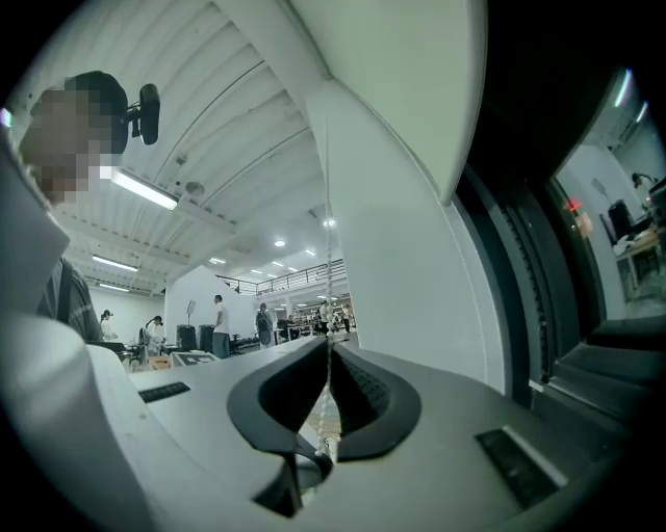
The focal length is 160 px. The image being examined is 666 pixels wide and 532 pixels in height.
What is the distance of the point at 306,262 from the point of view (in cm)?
433.3

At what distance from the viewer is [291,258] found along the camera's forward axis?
13.338 feet

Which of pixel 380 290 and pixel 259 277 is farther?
pixel 259 277

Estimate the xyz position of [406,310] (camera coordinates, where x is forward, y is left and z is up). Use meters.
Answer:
(0.241, -0.127, -0.074)

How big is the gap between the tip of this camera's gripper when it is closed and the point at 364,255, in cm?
21.3

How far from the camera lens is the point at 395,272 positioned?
0.859ft

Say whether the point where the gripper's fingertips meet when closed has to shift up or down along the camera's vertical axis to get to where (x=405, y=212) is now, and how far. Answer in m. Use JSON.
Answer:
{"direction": "up", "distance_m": 0.156}

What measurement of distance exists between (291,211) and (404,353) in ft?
6.463

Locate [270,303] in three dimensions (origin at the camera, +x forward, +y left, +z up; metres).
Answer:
(4.492, 1.806, -1.153)

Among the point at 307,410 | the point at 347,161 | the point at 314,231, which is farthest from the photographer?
the point at 314,231

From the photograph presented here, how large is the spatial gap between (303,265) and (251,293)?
205.0cm

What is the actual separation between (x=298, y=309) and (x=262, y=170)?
12.666 feet

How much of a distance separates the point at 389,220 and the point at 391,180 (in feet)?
0.332

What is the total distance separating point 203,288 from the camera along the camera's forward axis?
3.774 meters

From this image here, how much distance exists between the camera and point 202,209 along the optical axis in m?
1.714

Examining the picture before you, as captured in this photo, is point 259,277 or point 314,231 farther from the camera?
point 259,277

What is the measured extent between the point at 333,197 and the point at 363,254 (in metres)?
0.161

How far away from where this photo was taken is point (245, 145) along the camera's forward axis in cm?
115.4

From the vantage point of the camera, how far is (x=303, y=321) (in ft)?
14.316

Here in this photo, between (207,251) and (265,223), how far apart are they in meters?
1.445

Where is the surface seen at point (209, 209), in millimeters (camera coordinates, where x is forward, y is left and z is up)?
(1783, 1655, 778)

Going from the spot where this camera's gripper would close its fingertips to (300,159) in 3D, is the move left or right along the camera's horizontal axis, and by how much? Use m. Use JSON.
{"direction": "left", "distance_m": 0.306}

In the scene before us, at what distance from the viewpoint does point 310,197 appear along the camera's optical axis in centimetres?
182.5

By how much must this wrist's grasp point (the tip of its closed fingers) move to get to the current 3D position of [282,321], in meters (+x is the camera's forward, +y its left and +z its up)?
(4.215, 1.373, -1.576)

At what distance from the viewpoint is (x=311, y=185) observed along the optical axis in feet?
5.934

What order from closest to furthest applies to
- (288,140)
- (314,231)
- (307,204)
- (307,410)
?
(307,410) < (288,140) < (307,204) < (314,231)

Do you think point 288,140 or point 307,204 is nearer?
point 288,140
